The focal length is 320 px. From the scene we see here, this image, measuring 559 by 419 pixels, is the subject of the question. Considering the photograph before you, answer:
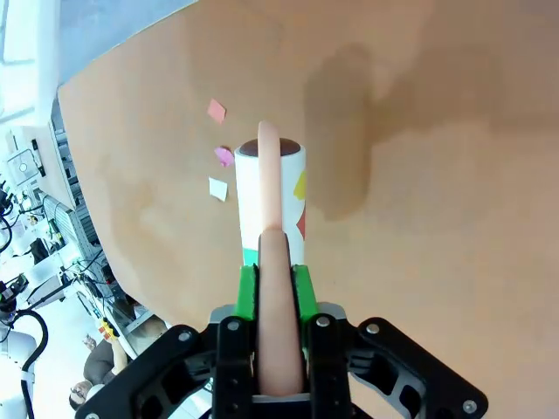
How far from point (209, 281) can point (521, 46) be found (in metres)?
0.486

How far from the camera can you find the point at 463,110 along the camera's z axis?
17.1cm

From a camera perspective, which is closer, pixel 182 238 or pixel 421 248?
pixel 421 248

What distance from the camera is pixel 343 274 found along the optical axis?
29.2cm

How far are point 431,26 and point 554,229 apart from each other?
0.513 feet

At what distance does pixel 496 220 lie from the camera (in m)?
0.180

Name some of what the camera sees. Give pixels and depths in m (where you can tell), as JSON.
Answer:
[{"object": "scraps", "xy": [222, 157]}, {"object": "roller", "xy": [272, 204], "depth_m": 0.170}]

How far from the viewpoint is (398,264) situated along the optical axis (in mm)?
246

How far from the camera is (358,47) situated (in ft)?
0.654

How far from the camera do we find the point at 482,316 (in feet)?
0.694

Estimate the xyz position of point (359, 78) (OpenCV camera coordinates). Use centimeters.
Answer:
(5.7, -10.0, 21.0)

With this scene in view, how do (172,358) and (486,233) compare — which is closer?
(172,358)

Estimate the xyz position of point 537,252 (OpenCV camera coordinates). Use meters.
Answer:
(0.179, 0.026, 0.167)

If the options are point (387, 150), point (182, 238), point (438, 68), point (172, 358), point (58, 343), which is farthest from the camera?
point (58, 343)

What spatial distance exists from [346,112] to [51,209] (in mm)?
2093

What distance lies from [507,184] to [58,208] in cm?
193.7

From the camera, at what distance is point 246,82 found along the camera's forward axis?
28.3cm

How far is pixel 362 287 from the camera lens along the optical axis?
0.283 m
